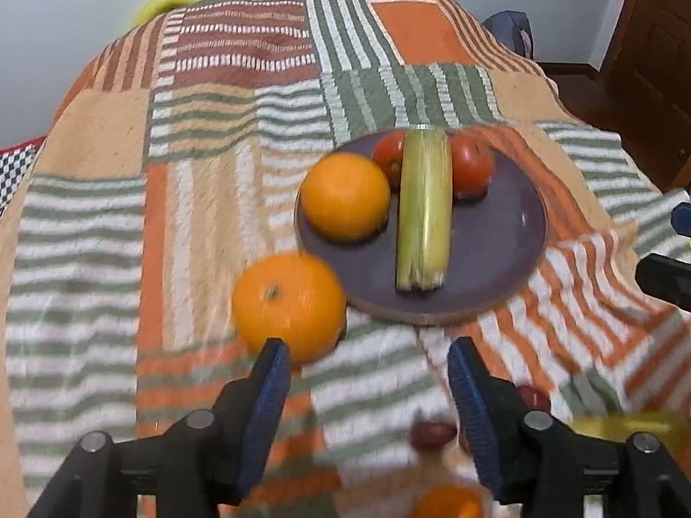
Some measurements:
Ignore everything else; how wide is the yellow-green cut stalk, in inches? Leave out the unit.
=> 1.4
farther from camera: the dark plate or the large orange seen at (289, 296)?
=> dark plate
